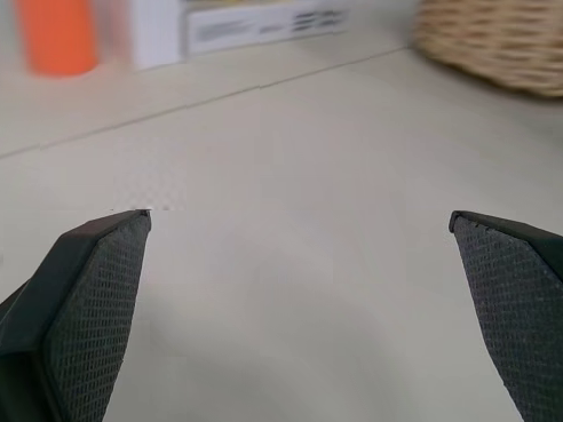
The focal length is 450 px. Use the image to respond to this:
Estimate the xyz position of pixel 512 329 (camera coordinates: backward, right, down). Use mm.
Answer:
(-83, 41, 21)

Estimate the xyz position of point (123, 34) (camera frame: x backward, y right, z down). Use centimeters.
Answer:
(-33.5, -12.2, -13.6)

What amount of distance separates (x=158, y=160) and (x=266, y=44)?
208 mm

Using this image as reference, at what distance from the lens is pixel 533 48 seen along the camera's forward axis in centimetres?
34.8

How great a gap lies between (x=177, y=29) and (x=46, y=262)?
31.0cm

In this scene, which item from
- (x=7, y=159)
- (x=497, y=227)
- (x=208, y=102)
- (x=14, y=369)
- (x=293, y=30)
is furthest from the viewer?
(x=293, y=30)

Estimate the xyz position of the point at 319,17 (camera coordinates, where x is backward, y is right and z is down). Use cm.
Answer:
(-42.7, 3.7, -18.6)

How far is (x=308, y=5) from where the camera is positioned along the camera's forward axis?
414 millimetres

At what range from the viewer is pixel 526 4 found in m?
0.338

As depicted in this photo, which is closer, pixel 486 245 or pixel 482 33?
pixel 486 245

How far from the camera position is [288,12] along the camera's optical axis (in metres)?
0.404

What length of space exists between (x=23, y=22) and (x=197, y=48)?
5.05 inches

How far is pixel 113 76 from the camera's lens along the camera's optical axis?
1.065 feet

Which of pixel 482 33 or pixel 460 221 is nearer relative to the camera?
pixel 460 221

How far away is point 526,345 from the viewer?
0.078 m

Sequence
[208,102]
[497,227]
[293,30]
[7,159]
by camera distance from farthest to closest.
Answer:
1. [293,30]
2. [208,102]
3. [7,159]
4. [497,227]

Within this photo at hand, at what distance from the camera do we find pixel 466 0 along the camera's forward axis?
365 mm

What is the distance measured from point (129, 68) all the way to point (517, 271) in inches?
12.83

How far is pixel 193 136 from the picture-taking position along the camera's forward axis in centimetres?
27.5

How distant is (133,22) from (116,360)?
30.2 centimetres

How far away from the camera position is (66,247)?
72 mm

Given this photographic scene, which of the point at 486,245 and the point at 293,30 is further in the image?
the point at 293,30
